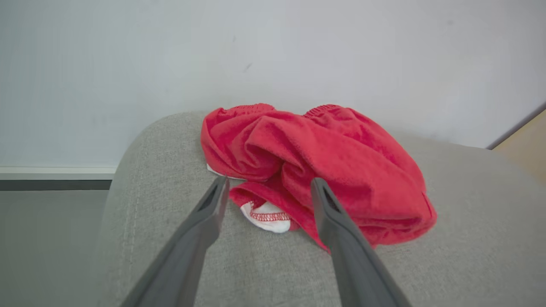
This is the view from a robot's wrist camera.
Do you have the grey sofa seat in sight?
yes

